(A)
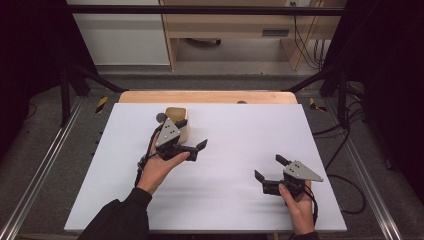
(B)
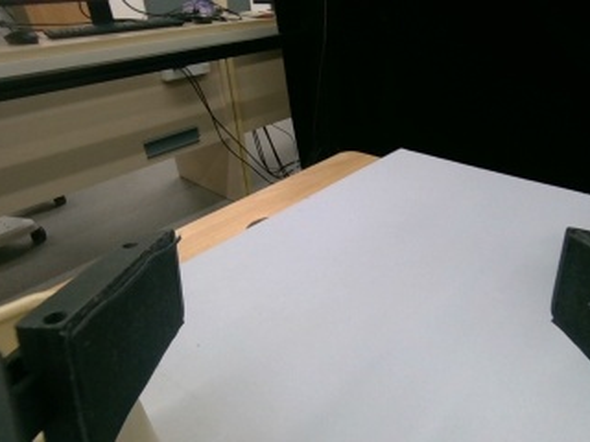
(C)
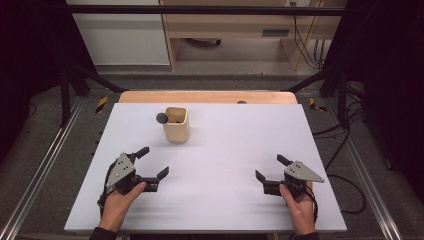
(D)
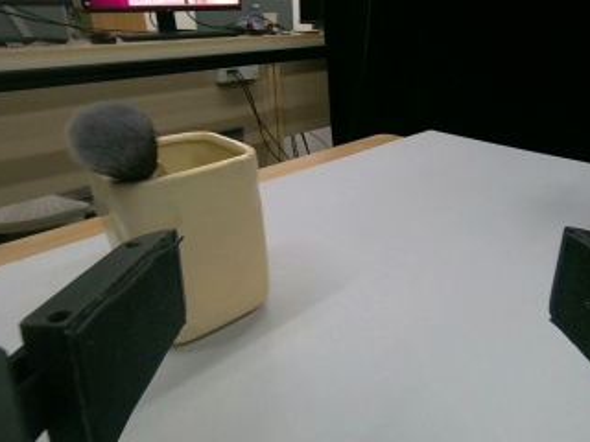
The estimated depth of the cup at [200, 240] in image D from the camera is 22.3 cm.
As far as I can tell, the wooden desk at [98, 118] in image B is 128.5 cm from the camera.
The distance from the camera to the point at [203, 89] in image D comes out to 149.3 cm.
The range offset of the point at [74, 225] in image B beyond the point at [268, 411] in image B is 156.2 cm.
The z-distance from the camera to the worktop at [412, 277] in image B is 33.6 cm.
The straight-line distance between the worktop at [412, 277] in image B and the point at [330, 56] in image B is 122.9 cm.
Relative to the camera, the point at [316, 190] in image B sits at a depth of 53.4 cm.
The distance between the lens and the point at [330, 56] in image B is 139.1 cm.
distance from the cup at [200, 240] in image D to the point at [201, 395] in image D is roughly 8.2 cm
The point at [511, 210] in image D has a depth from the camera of 38.7 cm.
